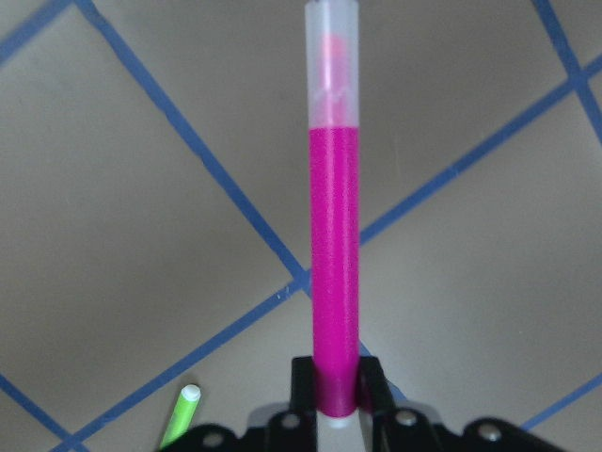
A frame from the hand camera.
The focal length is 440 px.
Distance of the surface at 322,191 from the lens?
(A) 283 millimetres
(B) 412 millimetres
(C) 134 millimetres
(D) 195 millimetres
(C) 134 millimetres
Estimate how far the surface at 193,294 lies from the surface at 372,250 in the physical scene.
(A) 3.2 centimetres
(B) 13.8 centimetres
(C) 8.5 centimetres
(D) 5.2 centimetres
(B) 13.8 centimetres
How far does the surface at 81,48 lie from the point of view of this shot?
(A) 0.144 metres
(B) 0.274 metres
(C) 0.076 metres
(B) 0.274 metres
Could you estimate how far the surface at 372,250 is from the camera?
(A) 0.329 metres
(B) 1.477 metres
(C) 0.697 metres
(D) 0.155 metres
(A) 0.329 metres
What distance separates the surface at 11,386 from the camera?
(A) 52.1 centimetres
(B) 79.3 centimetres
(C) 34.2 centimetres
(C) 34.2 centimetres
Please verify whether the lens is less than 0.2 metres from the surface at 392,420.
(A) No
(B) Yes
(B) Yes
